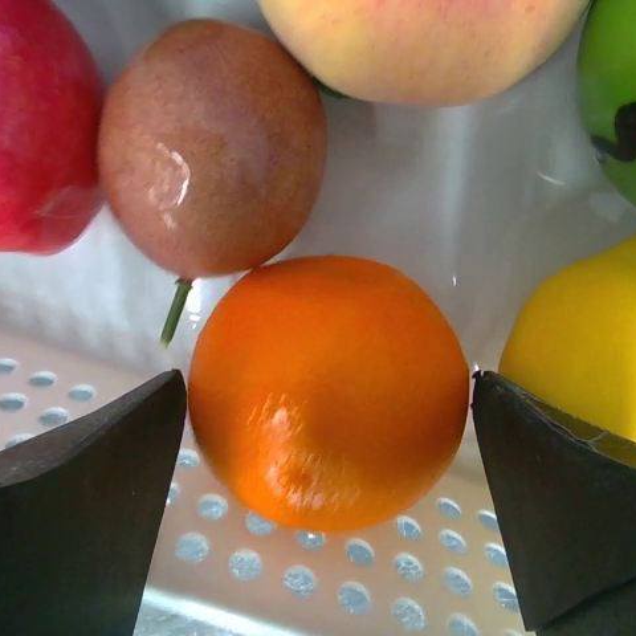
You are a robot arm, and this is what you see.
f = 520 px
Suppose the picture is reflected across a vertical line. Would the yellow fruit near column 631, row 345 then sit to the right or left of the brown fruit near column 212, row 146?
Left
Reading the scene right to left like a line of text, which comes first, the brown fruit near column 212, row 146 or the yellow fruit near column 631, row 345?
The yellow fruit
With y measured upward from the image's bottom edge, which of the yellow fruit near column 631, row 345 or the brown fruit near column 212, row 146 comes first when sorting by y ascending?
The yellow fruit
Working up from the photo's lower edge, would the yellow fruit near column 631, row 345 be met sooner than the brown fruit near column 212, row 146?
Yes
